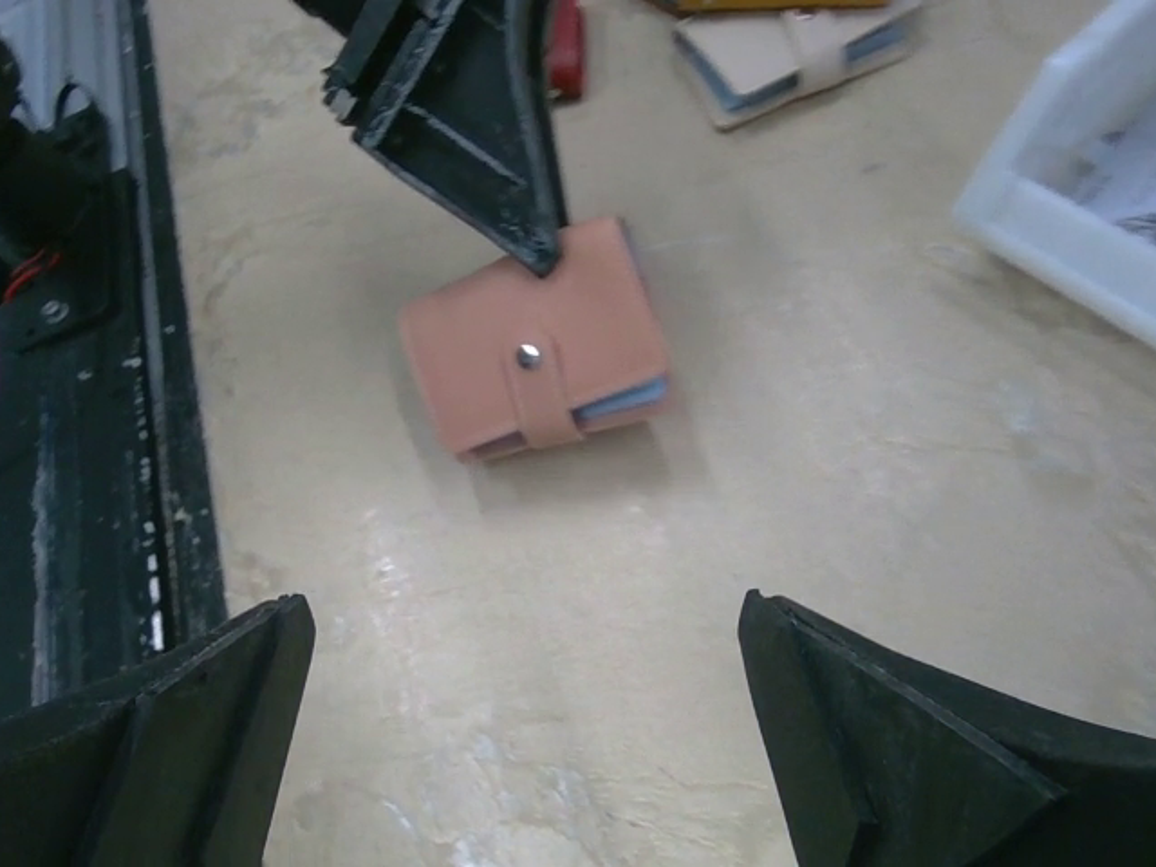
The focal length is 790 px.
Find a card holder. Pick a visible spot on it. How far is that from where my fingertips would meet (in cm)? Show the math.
Where the fingertips would meet: pixel (523, 636), depth ≈ 14.6 cm
Card holder: pixel (540, 365), depth ≈ 30.1 cm
Forward = object depth - fingertip depth = 30.1 - 14.6 = 15.5 cm
Right of the fingertips ≈ 0.4 cm
Down from the fingertips ≈ -6.5 cm
Distance = sqrt(forward^2 + right^2 + down^2) = sqrt(15.5^2 + 0.4^2 + (-6.5)^2) = 16.8 cm
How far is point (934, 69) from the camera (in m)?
0.40
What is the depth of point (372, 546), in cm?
36.9
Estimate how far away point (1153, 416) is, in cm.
30.1
